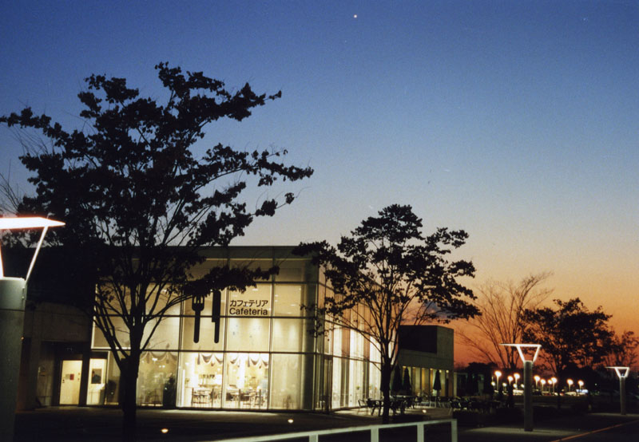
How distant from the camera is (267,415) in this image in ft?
107

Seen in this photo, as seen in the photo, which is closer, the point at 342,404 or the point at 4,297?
the point at 4,297

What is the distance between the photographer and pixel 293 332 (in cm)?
3553

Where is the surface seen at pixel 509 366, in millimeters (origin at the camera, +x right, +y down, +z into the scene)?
(11504, 8840, 45562)

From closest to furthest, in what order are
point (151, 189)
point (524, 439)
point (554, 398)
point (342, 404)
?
point (151, 189), point (524, 439), point (342, 404), point (554, 398)

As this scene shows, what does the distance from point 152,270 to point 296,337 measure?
732 inches

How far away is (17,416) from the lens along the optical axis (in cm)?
2731

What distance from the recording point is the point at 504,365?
4462cm

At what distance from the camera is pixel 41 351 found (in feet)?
114

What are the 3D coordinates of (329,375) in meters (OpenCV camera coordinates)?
(0.50, 7.70, 37.41)

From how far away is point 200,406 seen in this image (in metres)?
35.3

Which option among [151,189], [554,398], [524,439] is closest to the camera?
[151,189]

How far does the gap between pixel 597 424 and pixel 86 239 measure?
23.1 meters

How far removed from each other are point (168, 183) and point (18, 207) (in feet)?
12.8

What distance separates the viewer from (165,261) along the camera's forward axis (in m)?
17.9

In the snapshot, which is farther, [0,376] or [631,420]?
[631,420]

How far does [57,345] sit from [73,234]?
2009 cm

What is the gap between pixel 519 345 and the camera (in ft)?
89.5

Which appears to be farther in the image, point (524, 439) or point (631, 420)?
point (631, 420)

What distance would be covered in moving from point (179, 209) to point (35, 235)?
3422 millimetres

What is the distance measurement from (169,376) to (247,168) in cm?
1963

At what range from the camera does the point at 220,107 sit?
61.1 ft

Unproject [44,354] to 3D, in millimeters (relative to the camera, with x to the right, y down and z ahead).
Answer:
(-12853, 6249, 35094)
